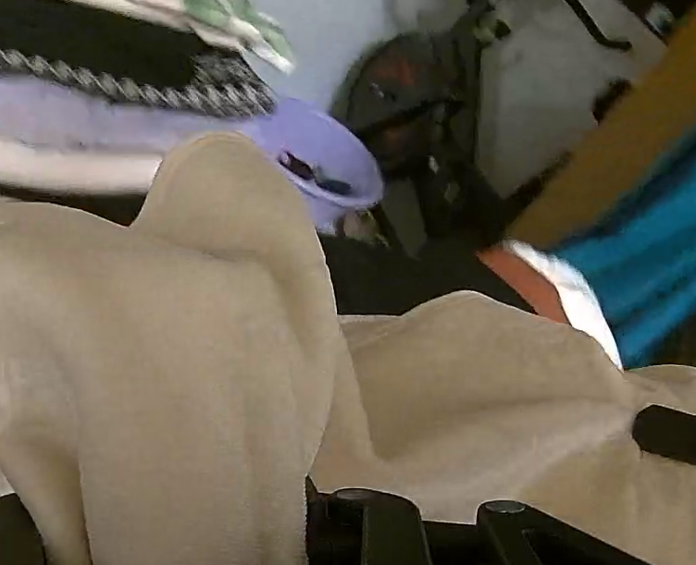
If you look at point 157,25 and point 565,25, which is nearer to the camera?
point 157,25

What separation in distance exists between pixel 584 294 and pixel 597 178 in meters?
0.194

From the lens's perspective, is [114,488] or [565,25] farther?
[565,25]

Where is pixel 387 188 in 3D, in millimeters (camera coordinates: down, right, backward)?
(-268, 116, -1972)

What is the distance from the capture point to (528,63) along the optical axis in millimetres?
1827

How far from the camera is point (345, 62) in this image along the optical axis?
2.184 meters

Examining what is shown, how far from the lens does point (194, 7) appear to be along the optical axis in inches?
23.71

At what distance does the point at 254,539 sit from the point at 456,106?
179.0 cm

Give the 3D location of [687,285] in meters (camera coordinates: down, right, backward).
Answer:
(0.001, 0.514, -0.949)

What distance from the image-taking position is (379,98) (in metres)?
1.995

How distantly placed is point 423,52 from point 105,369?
1955 millimetres

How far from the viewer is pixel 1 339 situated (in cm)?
9.7

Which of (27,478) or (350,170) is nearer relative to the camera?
(27,478)

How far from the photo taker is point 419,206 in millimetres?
1846

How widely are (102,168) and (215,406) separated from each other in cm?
56.7

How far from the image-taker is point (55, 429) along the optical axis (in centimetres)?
9.3

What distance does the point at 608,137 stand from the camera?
106.2cm
